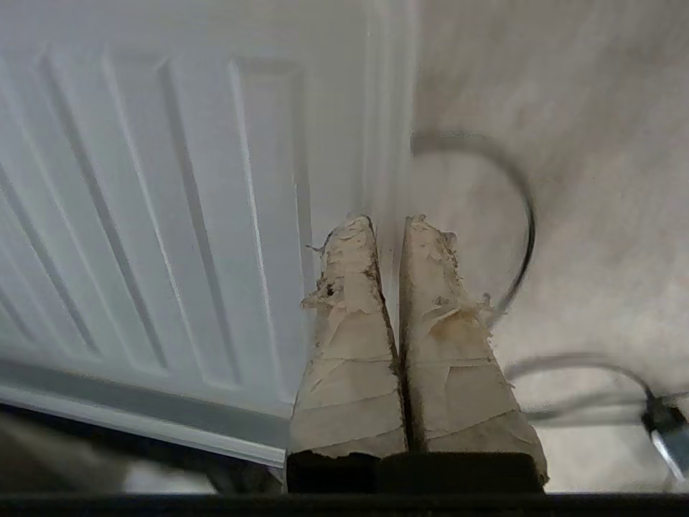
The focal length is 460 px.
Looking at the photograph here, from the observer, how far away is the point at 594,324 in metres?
0.502

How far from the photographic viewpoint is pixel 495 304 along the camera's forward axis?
1.620 ft

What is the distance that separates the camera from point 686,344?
0.522m

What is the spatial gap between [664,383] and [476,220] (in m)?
0.336

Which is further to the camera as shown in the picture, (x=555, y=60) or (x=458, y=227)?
(x=458, y=227)

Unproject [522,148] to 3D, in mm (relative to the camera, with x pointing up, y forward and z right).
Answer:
(100, 414, 161)

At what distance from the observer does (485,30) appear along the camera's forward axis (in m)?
0.370

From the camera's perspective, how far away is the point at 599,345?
0.517m

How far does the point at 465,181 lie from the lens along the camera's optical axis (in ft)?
1.409

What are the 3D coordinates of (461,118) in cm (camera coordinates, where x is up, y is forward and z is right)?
(12.3, 40.3, 10.2)

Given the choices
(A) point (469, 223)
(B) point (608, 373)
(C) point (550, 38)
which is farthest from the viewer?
(B) point (608, 373)

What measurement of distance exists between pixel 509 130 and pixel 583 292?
19.9 cm

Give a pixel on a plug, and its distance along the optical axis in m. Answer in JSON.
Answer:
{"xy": [675, 439], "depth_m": 0.557}

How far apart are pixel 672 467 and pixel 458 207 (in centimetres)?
46.3

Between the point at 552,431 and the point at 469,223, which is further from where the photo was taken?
the point at 552,431

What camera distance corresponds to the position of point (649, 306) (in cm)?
49.4

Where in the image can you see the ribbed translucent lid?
(101, 201)

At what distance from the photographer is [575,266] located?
46.8cm

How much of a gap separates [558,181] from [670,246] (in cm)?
14.8
